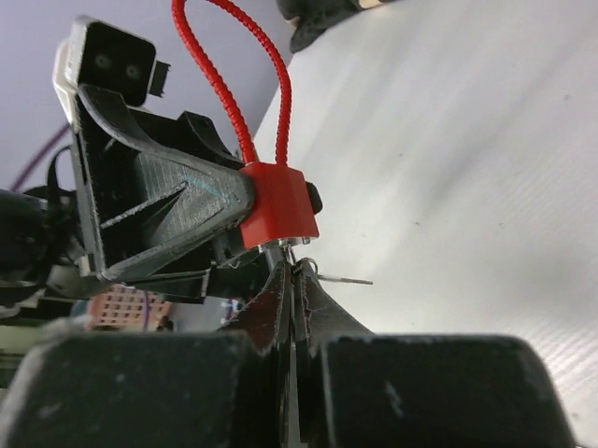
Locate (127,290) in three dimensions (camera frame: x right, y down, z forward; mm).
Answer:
(-372, 143, 788)

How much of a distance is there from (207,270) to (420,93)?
0.24 m

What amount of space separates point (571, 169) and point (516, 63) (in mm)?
89

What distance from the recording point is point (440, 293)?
25.3cm

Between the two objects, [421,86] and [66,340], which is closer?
[66,340]

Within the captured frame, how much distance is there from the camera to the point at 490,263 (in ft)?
0.74

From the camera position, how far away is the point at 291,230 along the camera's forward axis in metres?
0.13

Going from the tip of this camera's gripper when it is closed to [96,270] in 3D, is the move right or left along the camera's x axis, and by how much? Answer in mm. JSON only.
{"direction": "left", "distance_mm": 88}

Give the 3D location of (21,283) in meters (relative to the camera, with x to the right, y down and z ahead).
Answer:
(-0.175, 0.037, 0.228)

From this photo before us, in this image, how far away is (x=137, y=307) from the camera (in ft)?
2.68

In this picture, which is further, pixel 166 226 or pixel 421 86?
pixel 421 86

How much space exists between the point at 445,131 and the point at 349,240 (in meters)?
0.13

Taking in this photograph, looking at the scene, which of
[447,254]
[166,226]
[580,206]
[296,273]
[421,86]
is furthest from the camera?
[421,86]

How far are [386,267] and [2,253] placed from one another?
26.0 centimetres

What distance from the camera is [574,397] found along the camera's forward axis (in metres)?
0.17

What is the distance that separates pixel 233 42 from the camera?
1.943 ft

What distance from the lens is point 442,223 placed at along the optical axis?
0.866ft

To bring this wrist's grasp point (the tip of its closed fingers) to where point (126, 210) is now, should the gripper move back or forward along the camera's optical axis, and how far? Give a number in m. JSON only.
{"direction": "forward", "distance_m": 0.024}

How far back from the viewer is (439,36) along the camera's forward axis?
308mm

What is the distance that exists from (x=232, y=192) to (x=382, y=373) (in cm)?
10.7

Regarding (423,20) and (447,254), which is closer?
(447,254)

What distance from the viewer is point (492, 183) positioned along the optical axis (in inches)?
9.30

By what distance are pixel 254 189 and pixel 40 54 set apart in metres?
0.58

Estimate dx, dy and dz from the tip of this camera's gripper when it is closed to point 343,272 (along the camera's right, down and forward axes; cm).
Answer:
(4.5, 2.8, 20.2)

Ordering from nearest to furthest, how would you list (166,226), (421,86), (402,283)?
(166,226)
(402,283)
(421,86)

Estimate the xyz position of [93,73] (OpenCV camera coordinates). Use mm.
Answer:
(-118, -87, 207)

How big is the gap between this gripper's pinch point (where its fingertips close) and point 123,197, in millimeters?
91
